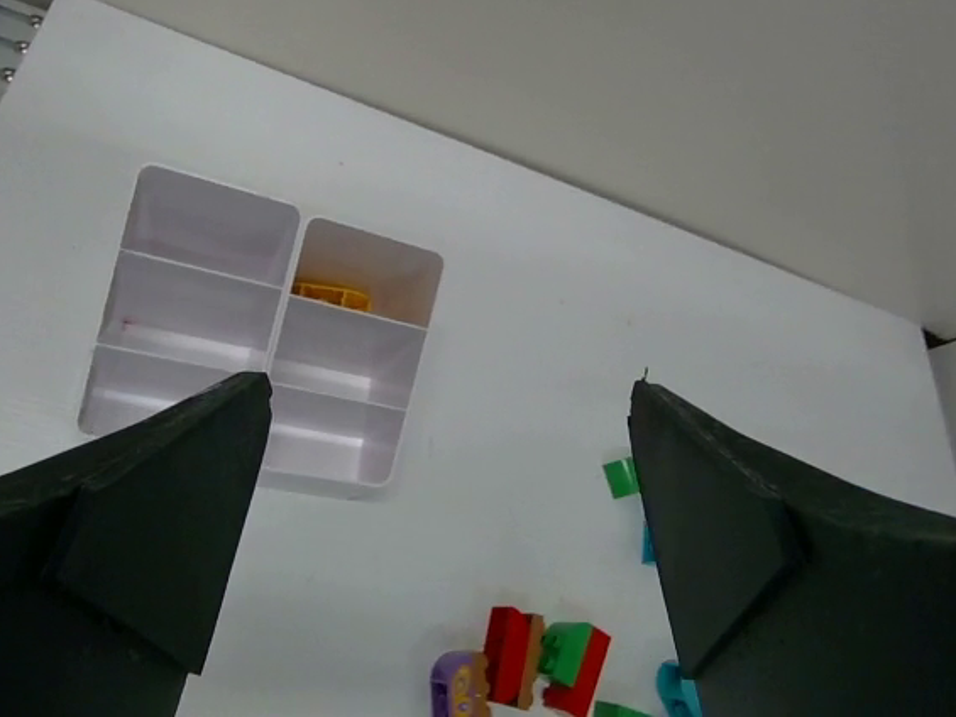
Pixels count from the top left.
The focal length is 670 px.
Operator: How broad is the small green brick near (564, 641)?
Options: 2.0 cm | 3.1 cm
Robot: 3.1 cm
